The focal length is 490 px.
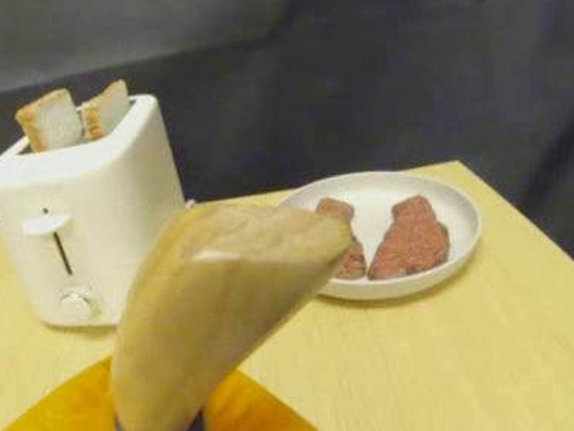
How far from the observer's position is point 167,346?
88 millimetres

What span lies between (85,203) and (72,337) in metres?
0.143

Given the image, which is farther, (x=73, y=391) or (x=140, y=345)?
(x=73, y=391)

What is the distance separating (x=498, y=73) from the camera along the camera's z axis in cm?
65.6

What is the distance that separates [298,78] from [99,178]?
39.3 cm

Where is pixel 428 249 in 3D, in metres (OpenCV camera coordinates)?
(0.127, 0.036, 0.413)

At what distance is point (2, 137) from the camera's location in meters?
0.605

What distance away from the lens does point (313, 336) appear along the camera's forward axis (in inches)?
13.91

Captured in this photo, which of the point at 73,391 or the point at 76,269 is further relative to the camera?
the point at 76,269

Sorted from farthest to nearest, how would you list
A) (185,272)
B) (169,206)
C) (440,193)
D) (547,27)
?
1. (547,27)
2. (440,193)
3. (169,206)
4. (185,272)

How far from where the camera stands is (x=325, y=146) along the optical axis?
26.76 inches

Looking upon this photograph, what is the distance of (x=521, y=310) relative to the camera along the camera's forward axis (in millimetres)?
339

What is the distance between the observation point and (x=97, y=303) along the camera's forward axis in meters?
0.359

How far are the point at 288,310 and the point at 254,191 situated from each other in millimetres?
614

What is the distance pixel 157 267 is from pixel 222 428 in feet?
0.178

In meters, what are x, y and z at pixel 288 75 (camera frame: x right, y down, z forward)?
(0.008, -0.211, 0.625)

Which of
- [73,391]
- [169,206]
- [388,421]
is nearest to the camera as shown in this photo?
[73,391]

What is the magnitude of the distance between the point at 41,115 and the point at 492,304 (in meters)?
0.415

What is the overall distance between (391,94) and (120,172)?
1.492ft

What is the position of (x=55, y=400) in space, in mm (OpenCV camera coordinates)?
(-57, 58, 110)

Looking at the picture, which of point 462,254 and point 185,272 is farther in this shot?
point 462,254

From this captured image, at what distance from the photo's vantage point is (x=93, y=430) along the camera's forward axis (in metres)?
0.100

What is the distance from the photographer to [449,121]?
2.242 ft
